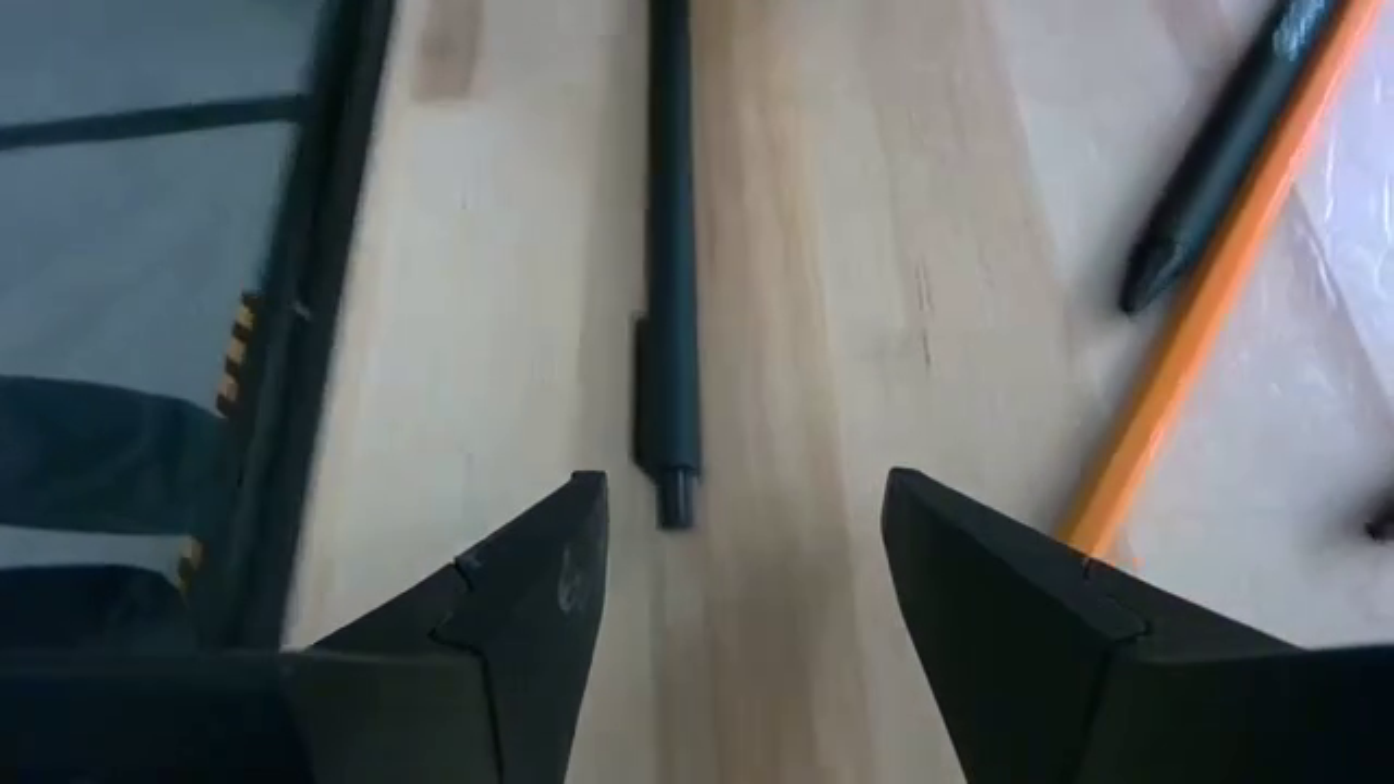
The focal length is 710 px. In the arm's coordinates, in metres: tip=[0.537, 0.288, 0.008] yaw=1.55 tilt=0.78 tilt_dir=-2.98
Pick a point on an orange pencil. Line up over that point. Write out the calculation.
Orange pencil: at (1190, 327)
Spot straight below the gripper: (769, 527)
Error right in the picture ≈ 0.073 m
Error up in the picture ≈ 0.032 m
Picture right, in the arm's axes = (cos(yaw), sin(yaw)) = (cos(1.55), sin(1.55)) = (0.021, 1.000)
Picture up, in the arm's axes = (-sin(yaw), cos(yaw)) = (-1.000, 0.021)
Move = error right * picture right + error up * picture up = 0.073 * (0.021, 1.000) + 0.032 * (-1.000, 0.021) = (-0.030, 0.074) m
New position = tip + move = (0.537, 0.288) + (-0.030, 0.074) = (0.507, 0.362) m
Distance to move = sqrt((-0.030)^2 + 0.074^2) = 0.080 m
Lined up already (within 0.02 m)? 0.080 >= 0.02, so no
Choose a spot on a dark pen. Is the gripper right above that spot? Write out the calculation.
Dark pen: at (669, 249)
Spot straight below the gripper: (769, 527)
Error right in the picture ≈ -0.017 m
Error up in the picture ≈ 0.055 m
Picture right, in the arm's axes = (cos(yaw), sin(yaw)) = (cos(1.55), sin(1.55)) = (0.021, 1.000)
Picture up, in the arm's axes = (-sin(yaw), cos(yaw)) = (-1.000, 0.021)
Move = error right * picture right + error up * picture up = -0.017 * (0.021, 1.000) + 0.055 * (-1.000, 0.021) = (-0.055, -0.016) m
New position = tip + move = (0.537, 0.288) + (-0.055, -0.016) = (0.482, 0.272) m
Distance to move = sqrt((-0.055)^2 + (-0.016)^2) = 0.057 m
Lined up (within 0.02 m)? 0.057 >= 0.02, so no
